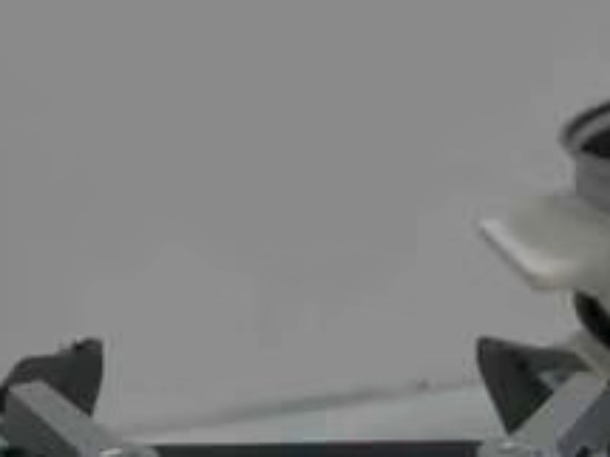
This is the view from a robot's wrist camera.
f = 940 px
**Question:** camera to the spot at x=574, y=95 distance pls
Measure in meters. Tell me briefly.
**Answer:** About 0.661 m.

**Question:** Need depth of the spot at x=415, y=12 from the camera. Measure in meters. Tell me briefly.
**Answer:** 0.646 m or so.

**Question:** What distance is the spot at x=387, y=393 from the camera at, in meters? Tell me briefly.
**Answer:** About 0.712 m from the camera.

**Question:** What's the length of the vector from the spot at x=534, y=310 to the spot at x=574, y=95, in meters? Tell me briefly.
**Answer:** Around 0.159 m.

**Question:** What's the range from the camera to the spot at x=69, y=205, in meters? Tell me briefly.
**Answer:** Looks like 0.682 m.

